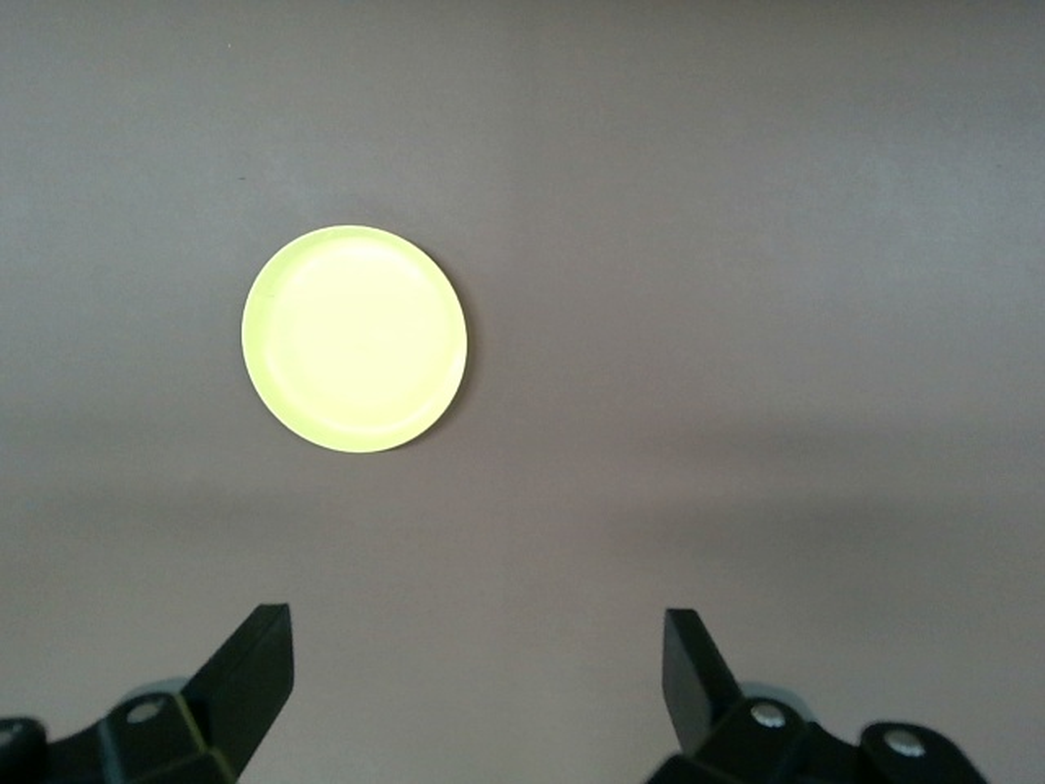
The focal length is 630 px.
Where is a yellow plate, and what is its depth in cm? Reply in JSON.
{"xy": [353, 319], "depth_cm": 52.3}
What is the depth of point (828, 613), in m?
0.552
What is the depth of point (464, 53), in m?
0.493
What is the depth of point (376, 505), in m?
0.551
